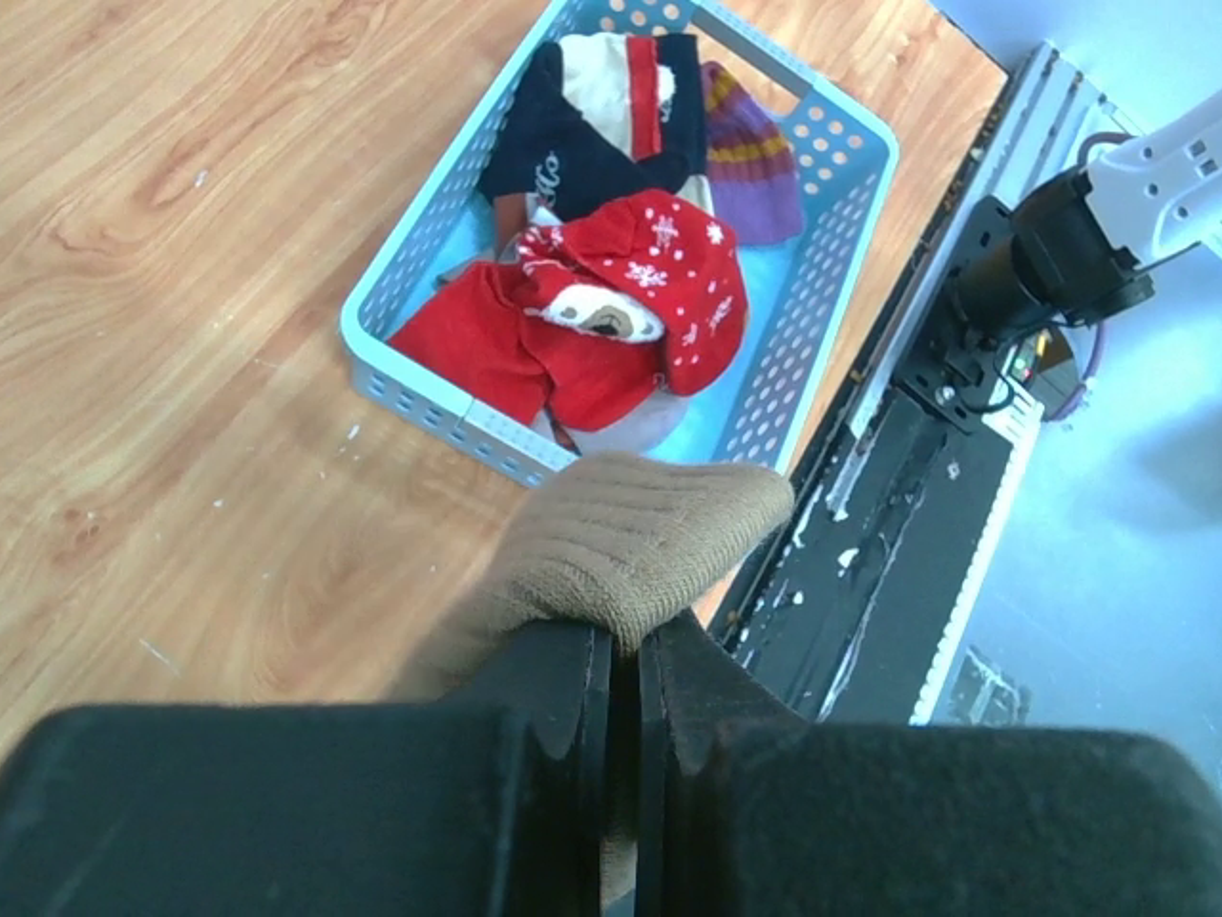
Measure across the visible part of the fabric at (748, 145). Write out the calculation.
True span ≈ 9.6 cm
Edges: (738, 81), (763, 243)
Span in the image = √((763 - 738)² + (243 - 81)²) = 164 px
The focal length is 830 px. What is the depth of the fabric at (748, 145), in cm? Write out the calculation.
Depth = focal length × true span / span in the image = 830 × 9.6 / 164 = 48.6 cm
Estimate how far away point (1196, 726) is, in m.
0.569
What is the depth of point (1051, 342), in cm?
61.7
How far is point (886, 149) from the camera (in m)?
0.487
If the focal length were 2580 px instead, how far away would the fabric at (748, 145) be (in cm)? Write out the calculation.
Depth = focal length × true span / span in the image = 2580 × 9.6 / 164 = 151.0 cm
